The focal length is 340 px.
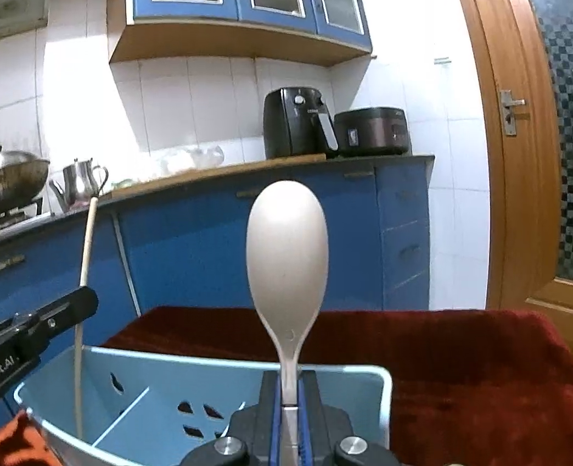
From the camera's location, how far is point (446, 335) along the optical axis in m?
0.316

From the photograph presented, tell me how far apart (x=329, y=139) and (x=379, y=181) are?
0.230m

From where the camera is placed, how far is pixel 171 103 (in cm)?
118.0

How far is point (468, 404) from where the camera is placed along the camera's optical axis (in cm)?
21.0

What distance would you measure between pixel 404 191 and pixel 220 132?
2.504 ft

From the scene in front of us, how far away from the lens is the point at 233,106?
134.3 cm

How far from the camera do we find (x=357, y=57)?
4.904 ft

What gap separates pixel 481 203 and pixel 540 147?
1.180 ft

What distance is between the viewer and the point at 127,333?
0.427 meters

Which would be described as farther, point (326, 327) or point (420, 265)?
point (420, 265)

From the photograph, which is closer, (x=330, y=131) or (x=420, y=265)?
(x=330, y=131)

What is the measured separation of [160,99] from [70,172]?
0.445 metres

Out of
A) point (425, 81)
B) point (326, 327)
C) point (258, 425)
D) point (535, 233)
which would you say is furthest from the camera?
point (425, 81)

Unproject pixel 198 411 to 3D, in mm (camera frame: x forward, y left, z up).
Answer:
(152, 46, -91)

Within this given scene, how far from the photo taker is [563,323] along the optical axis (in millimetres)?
957

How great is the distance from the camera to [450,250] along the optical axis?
54.26 inches

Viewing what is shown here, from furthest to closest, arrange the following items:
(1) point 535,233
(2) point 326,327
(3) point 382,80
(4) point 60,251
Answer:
1. (3) point 382,80
2. (1) point 535,233
3. (4) point 60,251
4. (2) point 326,327

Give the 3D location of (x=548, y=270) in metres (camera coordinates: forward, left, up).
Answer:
(1.020, -1.022, -0.092)

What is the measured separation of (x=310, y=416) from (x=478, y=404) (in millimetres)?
204

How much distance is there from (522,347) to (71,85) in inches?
53.54

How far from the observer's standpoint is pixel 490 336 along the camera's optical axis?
0.956ft

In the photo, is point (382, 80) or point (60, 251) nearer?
point (60, 251)

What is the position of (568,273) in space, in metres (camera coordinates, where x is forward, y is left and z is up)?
(0.952, -1.082, -0.092)
